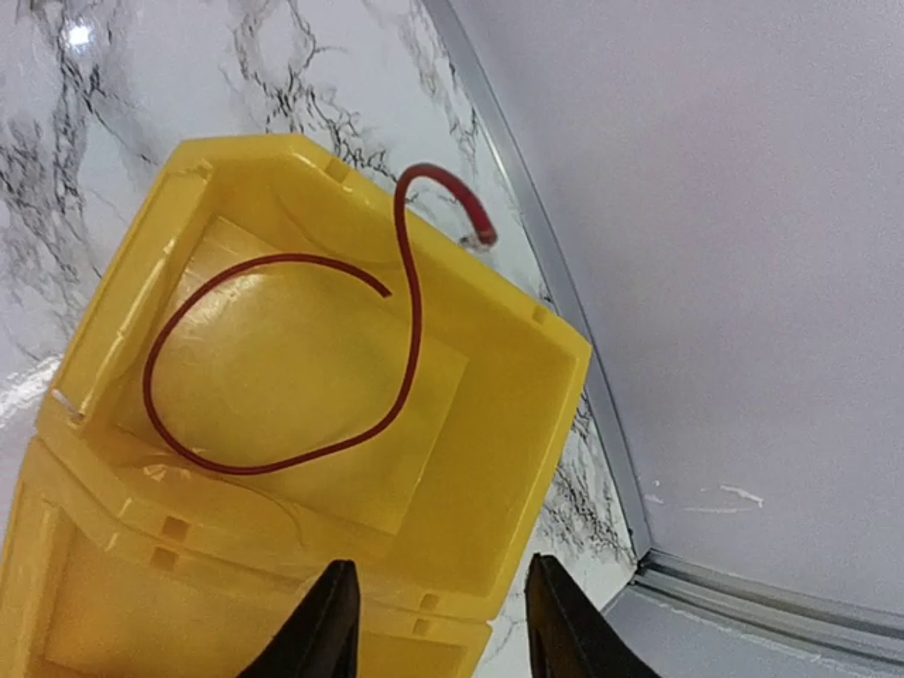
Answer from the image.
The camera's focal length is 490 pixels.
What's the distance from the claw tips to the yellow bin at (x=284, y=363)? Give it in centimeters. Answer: 13.5
